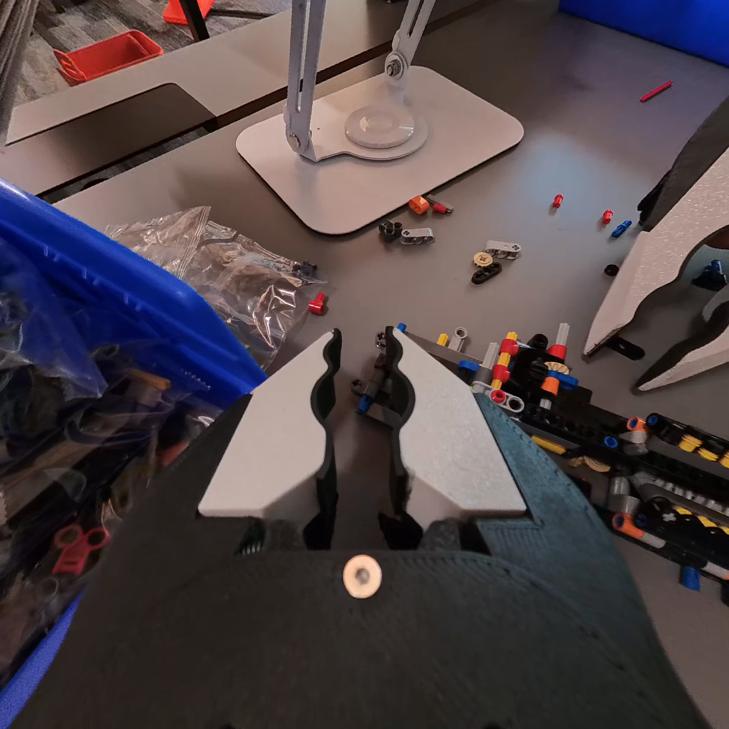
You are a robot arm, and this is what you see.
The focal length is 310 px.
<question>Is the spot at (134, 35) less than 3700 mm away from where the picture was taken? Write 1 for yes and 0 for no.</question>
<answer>1</answer>
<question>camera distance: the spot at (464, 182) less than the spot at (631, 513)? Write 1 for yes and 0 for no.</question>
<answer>0</answer>
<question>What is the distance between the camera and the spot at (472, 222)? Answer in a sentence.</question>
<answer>The depth is 234 mm.</answer>
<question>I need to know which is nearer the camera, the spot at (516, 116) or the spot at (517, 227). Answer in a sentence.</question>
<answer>The nearer one is the spot at (517, 227).</answer>
